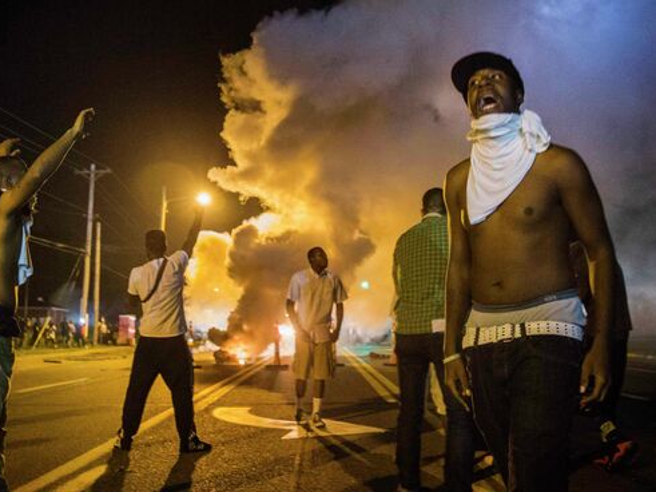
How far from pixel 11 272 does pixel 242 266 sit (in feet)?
81.2

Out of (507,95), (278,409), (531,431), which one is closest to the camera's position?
(531,431)

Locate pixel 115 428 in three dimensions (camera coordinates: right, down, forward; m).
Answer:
(-2.23, 1.92, 6.32)

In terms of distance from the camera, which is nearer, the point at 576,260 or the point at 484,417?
the point at 484,417

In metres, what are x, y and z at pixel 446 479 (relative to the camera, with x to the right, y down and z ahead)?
(0.70, 1.38, 3.69)

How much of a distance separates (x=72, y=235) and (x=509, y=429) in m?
56.2

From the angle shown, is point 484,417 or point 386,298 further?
point 386,298

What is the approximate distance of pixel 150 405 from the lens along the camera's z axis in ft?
26.4

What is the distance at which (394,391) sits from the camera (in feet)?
35.0

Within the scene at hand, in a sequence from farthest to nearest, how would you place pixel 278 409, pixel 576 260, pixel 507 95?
pixel 278 409
pixel 576 260
pixel 507 95

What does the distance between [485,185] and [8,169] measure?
2.52 metres

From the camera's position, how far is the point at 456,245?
9.08 feet

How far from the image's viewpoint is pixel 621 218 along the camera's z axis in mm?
30139

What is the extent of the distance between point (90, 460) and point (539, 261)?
3918 millimetres

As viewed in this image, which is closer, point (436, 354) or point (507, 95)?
point (507, 95)

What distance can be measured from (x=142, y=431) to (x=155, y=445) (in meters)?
0.79

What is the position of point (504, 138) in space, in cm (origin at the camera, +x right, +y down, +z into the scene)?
(73, -45, 260)

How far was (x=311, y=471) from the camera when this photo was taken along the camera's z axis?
15.1 feet

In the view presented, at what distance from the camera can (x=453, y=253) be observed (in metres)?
2.78

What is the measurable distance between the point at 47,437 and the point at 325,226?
22526mm

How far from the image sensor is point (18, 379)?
39.7 feet

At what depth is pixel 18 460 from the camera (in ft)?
15.5

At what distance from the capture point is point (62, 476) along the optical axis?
4236 mm
